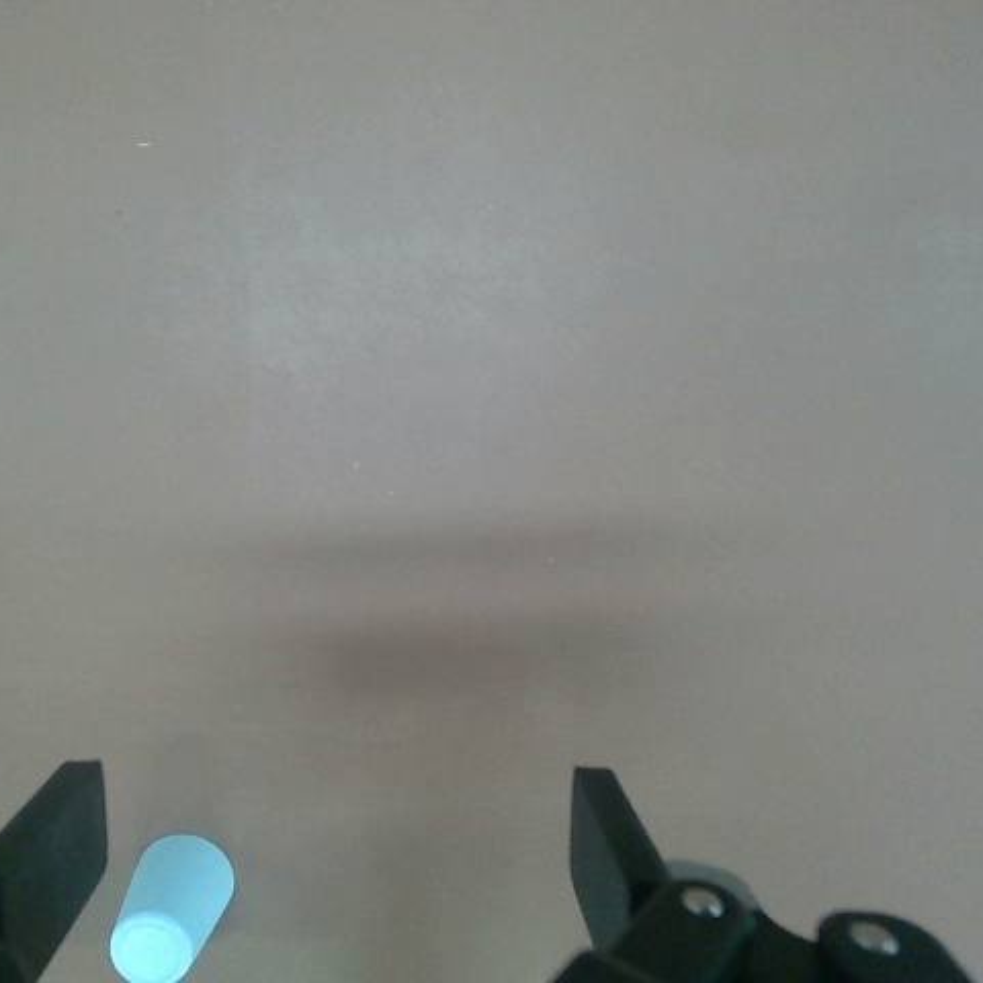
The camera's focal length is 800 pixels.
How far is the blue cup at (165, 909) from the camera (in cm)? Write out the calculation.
Real size ≈ 6.6 cm
Endpoints: (128, 891), (212, 933)
Size in the image = √((212 - 128)² + (933 - 891)²) = 94 px
Depth = focal length × real size / size in the image = 800 × 6.6 / 94 = 56.2 cm
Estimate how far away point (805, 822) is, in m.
0.595
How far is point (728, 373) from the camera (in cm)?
55.1
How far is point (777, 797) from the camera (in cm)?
59.3
